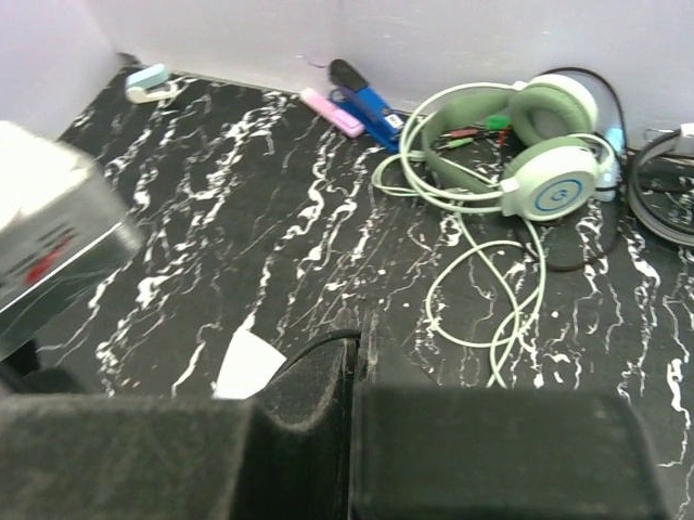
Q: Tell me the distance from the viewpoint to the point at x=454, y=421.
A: about 1.2 inches
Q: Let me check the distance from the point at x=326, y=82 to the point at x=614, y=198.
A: about 16.5 inches
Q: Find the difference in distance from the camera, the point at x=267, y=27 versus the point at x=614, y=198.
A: about 4.5 inches
